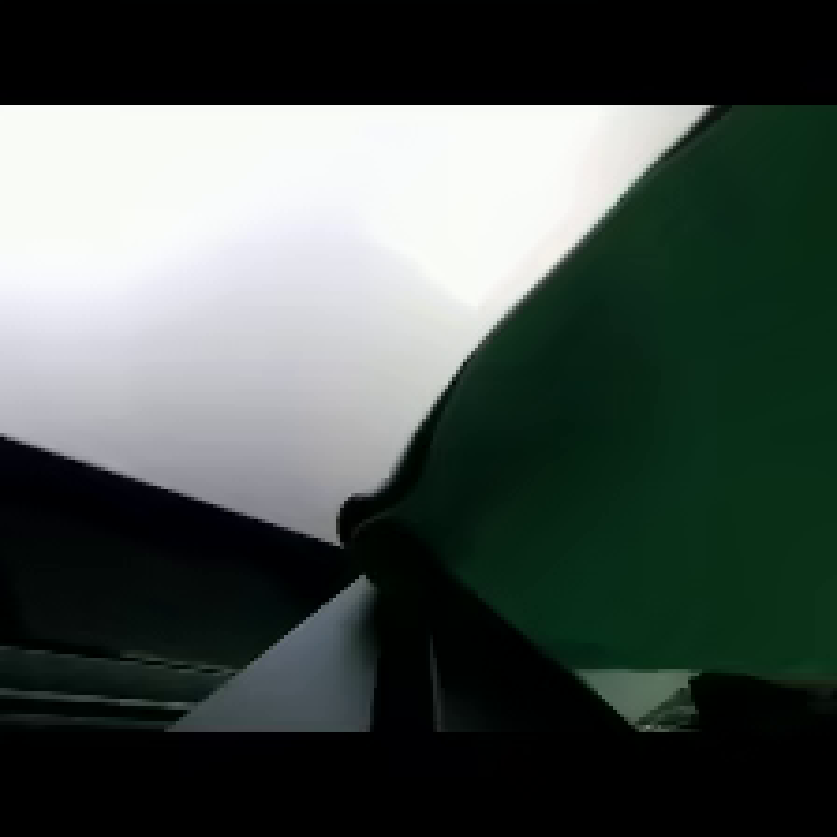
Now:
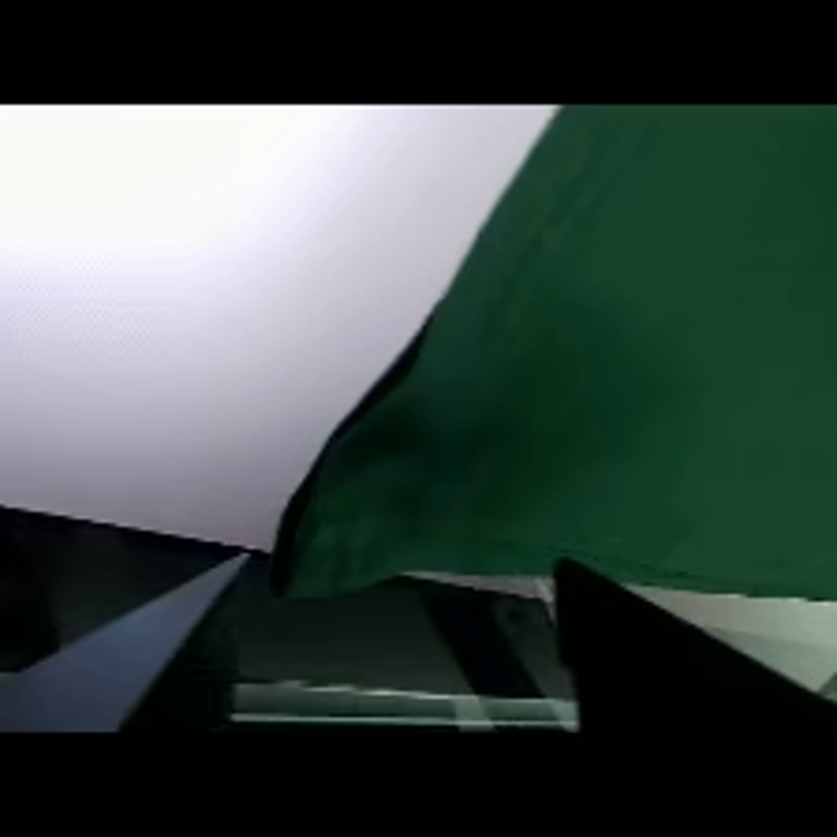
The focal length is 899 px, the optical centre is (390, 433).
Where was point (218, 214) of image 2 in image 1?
[524, 257]
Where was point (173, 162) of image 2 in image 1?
[512, 206]
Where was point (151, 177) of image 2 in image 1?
[489, 216]
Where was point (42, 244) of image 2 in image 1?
[378, 264]
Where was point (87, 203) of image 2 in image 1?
[430, 233]
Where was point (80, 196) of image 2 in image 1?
[428, 225]
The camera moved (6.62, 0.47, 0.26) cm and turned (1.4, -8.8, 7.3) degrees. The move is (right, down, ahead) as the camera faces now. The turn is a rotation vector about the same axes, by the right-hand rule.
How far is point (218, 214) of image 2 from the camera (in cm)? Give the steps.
Match in image 1: (524, 257)
Lens distortion: small
With the camera's turn undone = (524, 257) rotated by (-1.4, 8.8, -7.3) degrees = (645, 249)
Parallax in x = 645 − 218 = 427 px
Pixels from centre = 645 − 390 = 255 px
Depth = (focal length × move right − pixels from centre × move ahead) ÷ parallax = (899 × 6.62 − 255 × 0.26) ÷ 427 = (5951.38 − 66.3) ÷ 427 = 5885.08 ÷ 427 = 13.8 cm
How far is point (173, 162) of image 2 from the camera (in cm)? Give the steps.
Match in image 1: (512, 206)
Lens distortion: small
With the camera's turn undone = (512, 206) rotated by (-1.4, 8.8, -7.3) degrees = (625, 200)
Parallax in x = 625 − 173 = 452 px
Pixels from centre = 625 − 390 = 235 px
Depth = (focal length × move right − pixels from centre × move ahead) ÷ parallax = (899 × 6.62 − 235 × 0.26) ÷ 452 = (5951.38 − 61.1) ÷ 452 = 5890.28 ÷ 452 = 13.0 cm
